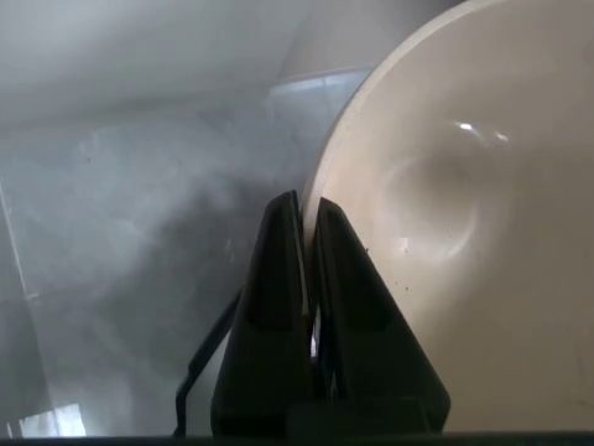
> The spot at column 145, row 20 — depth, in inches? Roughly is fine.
11 in.
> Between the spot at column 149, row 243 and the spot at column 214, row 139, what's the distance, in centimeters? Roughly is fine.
21 cm.
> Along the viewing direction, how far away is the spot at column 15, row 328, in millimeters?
573 mm.
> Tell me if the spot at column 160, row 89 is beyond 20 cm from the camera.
Yes.
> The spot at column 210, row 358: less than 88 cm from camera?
Yes.
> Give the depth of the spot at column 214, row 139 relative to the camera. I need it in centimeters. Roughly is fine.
67 cm.
